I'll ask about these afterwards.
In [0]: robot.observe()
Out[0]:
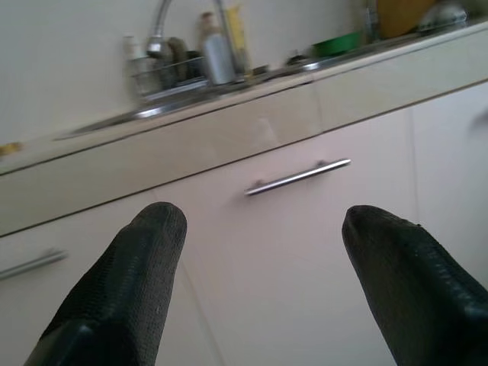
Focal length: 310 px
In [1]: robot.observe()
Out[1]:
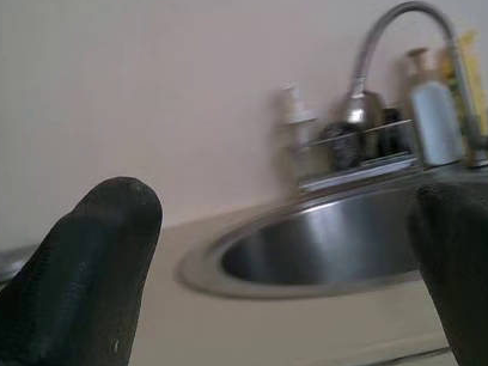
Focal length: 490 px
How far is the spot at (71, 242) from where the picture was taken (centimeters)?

7.3 centimetres

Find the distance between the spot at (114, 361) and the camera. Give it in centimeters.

7.9 centimetres

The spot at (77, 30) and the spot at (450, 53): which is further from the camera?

the spot at (77, 30)

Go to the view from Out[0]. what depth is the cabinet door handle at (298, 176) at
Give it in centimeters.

42.5 centimetres

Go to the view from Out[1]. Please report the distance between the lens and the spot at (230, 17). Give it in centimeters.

81.2 centimetres

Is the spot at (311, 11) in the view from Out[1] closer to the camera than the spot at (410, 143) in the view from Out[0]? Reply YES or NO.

NO

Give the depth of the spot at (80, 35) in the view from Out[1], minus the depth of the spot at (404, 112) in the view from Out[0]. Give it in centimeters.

37.5 centimetres

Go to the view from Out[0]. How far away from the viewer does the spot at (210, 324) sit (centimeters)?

50.4 centimetres

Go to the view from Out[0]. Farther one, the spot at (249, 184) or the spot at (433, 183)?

the spot at (433, 183)

